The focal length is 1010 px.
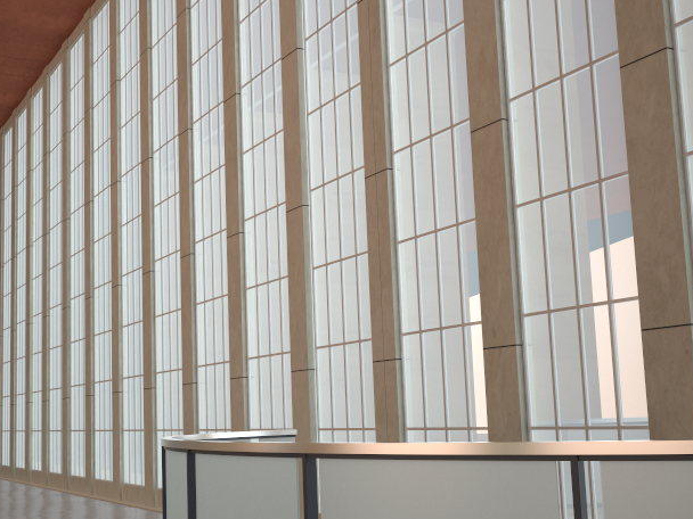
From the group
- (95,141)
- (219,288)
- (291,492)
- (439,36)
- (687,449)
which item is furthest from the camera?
(95,141)

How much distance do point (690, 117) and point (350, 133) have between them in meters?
8.40

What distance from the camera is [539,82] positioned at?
15316 mm

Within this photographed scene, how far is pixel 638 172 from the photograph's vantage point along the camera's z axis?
43.7 feet

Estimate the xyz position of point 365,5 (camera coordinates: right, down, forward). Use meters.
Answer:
(0.35, -4.91, 19.58)

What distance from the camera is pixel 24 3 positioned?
36.6 metres

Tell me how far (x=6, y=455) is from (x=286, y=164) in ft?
105

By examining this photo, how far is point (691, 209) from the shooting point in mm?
12732

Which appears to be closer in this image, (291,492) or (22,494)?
(291,492)

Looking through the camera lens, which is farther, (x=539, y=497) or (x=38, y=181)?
(x=38, y=181)

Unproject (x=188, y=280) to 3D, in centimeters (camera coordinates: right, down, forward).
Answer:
(-429, 57, 2717)

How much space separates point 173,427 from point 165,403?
0.93 metres

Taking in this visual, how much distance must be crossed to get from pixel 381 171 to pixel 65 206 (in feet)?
77.0

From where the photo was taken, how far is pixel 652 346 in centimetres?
1300

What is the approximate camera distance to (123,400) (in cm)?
3220

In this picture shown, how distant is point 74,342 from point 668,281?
2878cm

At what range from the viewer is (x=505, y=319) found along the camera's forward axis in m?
15.5

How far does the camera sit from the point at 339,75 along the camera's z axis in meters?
20.7

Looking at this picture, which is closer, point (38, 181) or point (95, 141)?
point (95, 141)

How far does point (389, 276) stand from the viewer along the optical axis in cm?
1842

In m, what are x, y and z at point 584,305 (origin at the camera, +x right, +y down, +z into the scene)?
(3.29, 0.64, 14.25)

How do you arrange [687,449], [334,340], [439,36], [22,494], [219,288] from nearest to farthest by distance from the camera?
[687,449]
[439,36]
[334,340]
[219,288]
[22,494]

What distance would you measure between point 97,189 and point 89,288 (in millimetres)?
3580
